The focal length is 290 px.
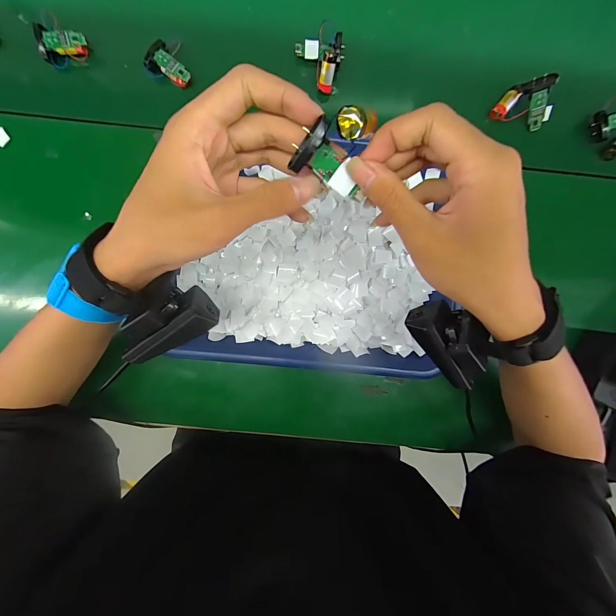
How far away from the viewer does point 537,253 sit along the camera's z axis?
0.477 meters

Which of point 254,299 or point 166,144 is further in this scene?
point 254,299

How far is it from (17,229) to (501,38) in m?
0.682

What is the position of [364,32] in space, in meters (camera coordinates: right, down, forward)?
(0.084, -0.411, 0.439)

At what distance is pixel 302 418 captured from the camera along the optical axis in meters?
0.363

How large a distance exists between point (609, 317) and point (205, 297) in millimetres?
504

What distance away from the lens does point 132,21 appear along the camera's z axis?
340mm

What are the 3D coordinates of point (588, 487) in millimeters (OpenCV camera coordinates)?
(230, 148, 241)

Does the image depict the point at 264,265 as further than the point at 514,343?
Yes

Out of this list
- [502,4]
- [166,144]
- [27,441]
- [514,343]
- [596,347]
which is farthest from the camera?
[502,4]

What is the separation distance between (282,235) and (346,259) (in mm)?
77

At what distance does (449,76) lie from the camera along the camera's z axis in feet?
1.503

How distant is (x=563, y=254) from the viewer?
443 millimetres

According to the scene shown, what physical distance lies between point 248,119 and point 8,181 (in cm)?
35.7

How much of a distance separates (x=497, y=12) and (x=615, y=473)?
61.8cm

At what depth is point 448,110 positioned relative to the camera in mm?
147

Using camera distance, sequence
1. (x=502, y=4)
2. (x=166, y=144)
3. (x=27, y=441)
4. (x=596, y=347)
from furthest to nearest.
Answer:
1. (x=502, y=4)
2. (x=596, y=347)
3. (x=27, y=441)
4. (x=166, y=144)

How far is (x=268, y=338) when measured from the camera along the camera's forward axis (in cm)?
32.9

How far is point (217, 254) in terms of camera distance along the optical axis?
13.17 inches

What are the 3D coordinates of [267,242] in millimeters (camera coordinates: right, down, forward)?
(-46, -73, 329)

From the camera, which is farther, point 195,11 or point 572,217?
point 572,217

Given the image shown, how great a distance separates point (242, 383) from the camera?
0.354m

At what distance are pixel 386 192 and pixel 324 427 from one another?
288 millimetres
